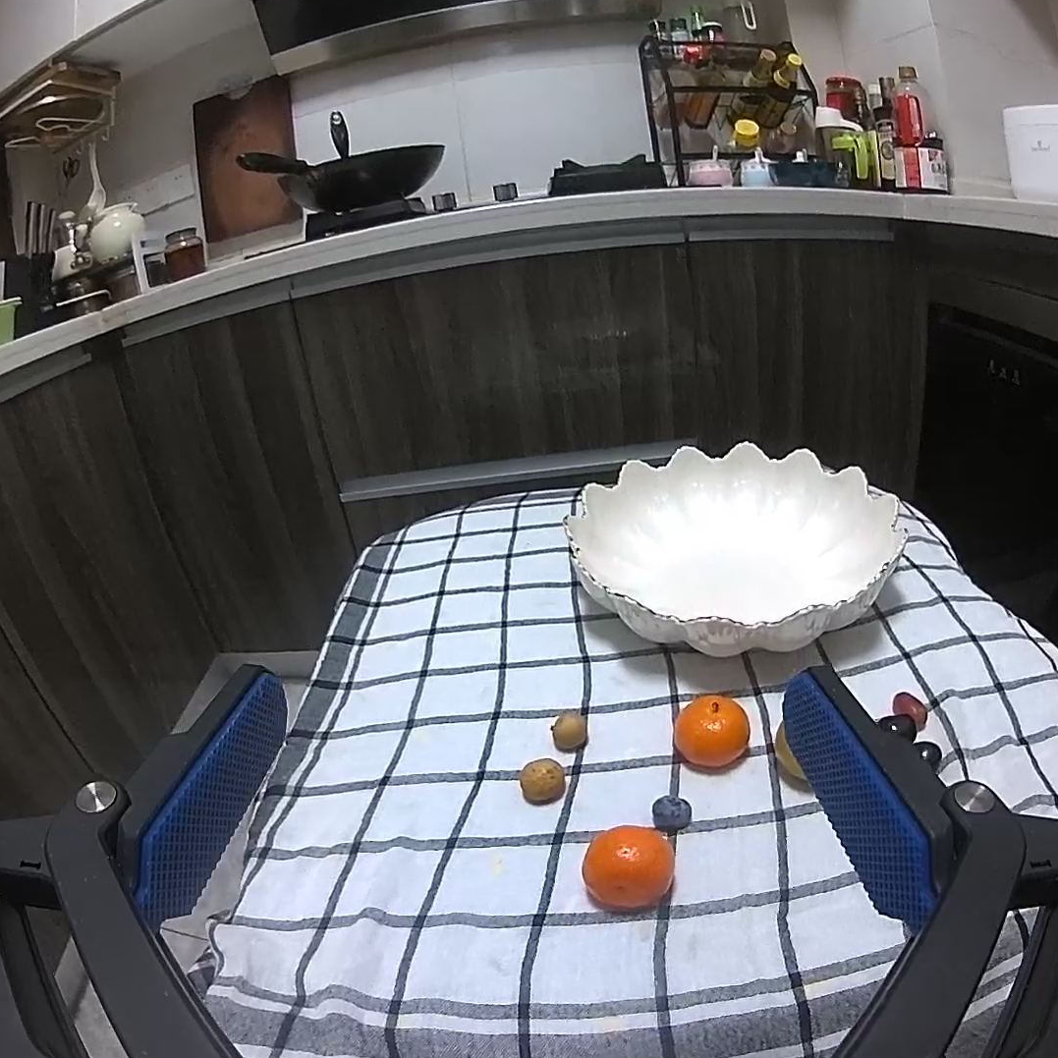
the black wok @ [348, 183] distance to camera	93 centimeters
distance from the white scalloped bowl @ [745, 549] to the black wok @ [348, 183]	90 centimeters
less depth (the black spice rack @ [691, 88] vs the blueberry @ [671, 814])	the blueberry
